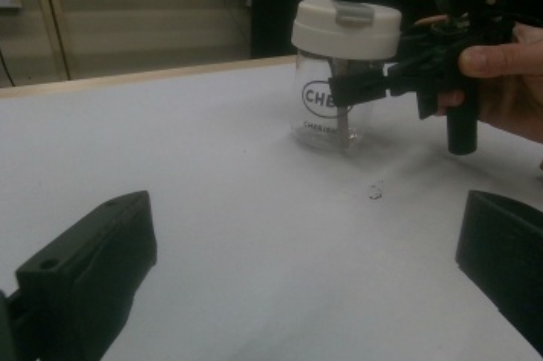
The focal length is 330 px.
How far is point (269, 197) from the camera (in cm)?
23.6
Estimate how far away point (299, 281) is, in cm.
17.6
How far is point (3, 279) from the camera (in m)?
0.158
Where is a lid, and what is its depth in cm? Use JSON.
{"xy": [343, 29], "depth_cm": 22.8}
